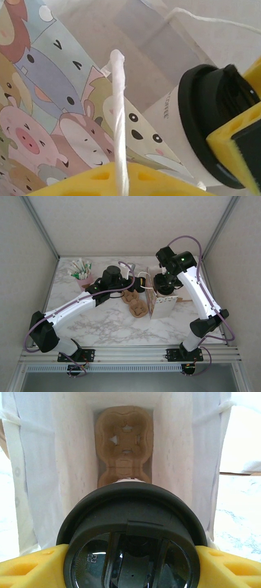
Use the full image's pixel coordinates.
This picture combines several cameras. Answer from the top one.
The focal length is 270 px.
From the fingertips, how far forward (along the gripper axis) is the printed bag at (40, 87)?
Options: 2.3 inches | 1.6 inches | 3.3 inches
3.3 inches
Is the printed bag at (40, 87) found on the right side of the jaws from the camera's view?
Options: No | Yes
No
